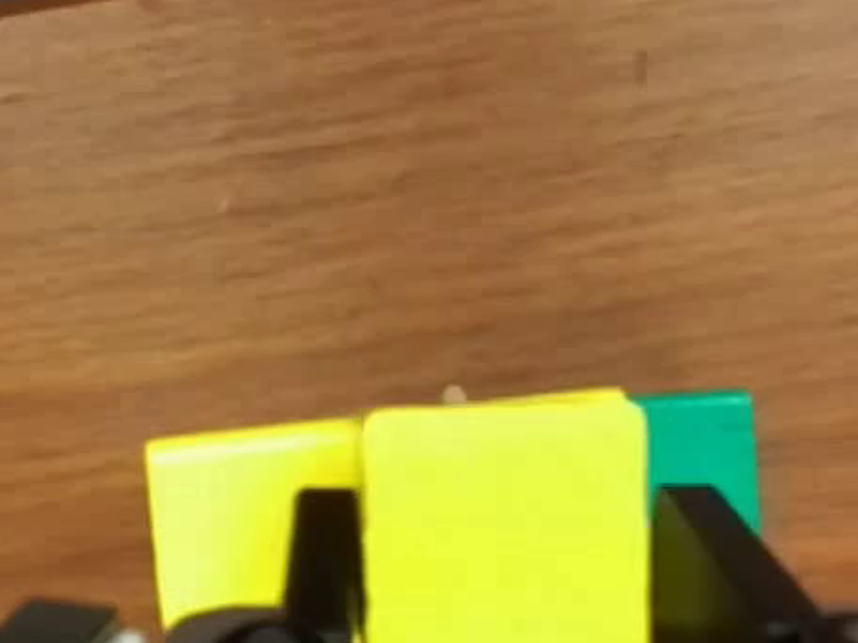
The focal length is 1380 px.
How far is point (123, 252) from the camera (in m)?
0.230
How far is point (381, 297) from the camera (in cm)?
22.8
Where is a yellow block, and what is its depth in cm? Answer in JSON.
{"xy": [499, 482], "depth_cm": 15.4}
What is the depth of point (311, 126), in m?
0.228
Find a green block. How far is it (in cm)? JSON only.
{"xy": [700, 425], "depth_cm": 19.8}
